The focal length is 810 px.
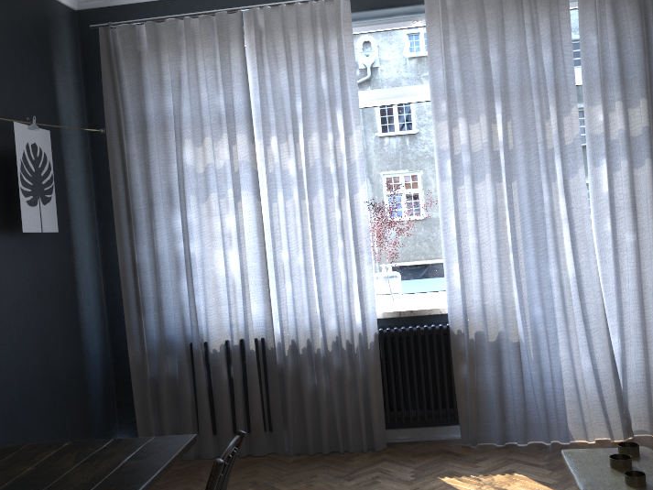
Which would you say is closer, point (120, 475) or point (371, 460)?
point (120, 475)

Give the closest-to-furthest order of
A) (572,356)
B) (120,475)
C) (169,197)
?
(120,475), (572,356), (169,197)

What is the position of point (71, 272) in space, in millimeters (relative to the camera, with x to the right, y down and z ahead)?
(-1540, 166, 4918)

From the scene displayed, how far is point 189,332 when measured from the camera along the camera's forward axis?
203 inches

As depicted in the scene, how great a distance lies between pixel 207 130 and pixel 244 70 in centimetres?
45

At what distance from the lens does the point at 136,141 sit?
509cm

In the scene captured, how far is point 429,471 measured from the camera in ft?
14.9

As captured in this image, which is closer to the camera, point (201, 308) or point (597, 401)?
point (597, 401)

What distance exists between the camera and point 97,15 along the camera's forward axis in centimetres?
528

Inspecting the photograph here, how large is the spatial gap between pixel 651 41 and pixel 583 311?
1.61 m

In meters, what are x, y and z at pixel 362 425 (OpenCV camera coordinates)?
(0.22, 1.11, 4.97)

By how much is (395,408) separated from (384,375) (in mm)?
215

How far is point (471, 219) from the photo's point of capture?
4.89 meters

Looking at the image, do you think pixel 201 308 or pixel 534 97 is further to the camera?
pixel 201 308

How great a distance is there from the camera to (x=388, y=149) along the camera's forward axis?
531cm

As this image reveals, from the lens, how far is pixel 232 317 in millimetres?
5087

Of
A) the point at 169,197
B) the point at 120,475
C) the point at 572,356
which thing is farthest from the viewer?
the point at 169,197

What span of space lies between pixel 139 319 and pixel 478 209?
222 centimetres

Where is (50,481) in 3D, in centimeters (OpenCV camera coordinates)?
(-86, 74, 254)

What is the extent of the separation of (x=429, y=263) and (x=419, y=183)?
1.72 feet

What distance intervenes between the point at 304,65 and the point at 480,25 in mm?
1073

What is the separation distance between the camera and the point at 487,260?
15.9 feet

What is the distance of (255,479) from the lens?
4664 millimetres
